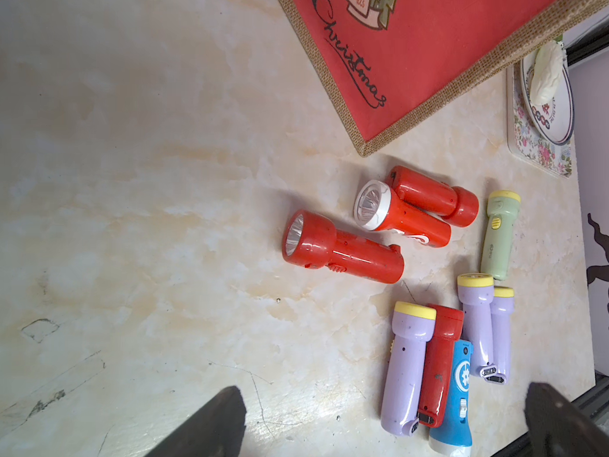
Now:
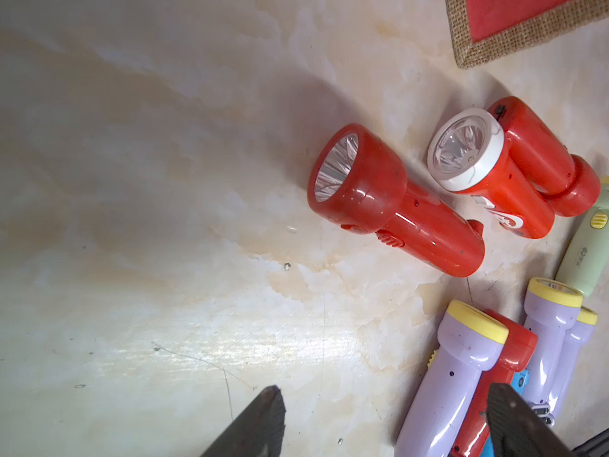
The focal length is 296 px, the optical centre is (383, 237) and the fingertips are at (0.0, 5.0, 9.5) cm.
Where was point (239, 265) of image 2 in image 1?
[250, 304]
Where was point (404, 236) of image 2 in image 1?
[345, 264]
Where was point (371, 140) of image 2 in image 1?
[310, 215]
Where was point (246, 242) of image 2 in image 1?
[251, 290]
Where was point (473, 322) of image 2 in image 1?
[408, 310]
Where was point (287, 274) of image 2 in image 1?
[279, 305]
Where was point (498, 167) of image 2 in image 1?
[393, 210]
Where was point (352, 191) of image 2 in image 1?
[303, 245]
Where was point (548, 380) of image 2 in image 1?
[488, 346]
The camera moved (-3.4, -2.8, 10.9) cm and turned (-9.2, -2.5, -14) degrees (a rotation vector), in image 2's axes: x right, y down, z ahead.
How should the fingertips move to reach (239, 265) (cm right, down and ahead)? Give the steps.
Match in image 1: (250, 304)
Lens distortion: small, but non-square pixels can throw off triangulation
Depth ≈ 14.7 cm
Right of the camera = (x − centre x) × depth / focal length = (239 − 383) × 14.7 / 296 = -7.2 cm
Down from the camera = (y − centre y) × depth / focal length = (265 − 237) × 14.7 / 296 = 1.4 cm
Offset = (right, down, depth) − fingertips = (-7.2, 1.4, 14.7) − (0.0, 5.0, 9.5) = (-7.2, -3.6, 5.2) cm
Is that point where the fingertips would close? no
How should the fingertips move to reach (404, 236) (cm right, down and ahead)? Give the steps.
Match in image 1: (345, 264)
Lens distortion: small
Without the rotation = (345, 264) rotated by (9.2, 2.5, 14) degrees = (358, 208)
Shift in x = 358 − 404 = -46 px
Pixels from centre = 358 − 383 = -25 px
Depth = (focal length × move right − pixels from centre × move ahead) / shift = (296 × (-3.4) − (-25) × 10.9) / (-46) = (-1006.4 − (-272.5)) / (-46) = -733.9 / (-46) = 16.0 cm
Right of the camera = (x − centre x) × depth / focal length = (404 − 383) × 16.0 / 296 = 1.1 cm
Down from the camera = (y − centre y) × depth / focal length = (236 − 237) × 16.0 / 296 = -0.1 cm
Offset = (right, down, depth) − fingertips = (1.1, -0.1, 16.0) − (0.0, 5.0, 9.5) = (1.1, -5.1, 6.5) cm
Is that point where the fingertips would close? no
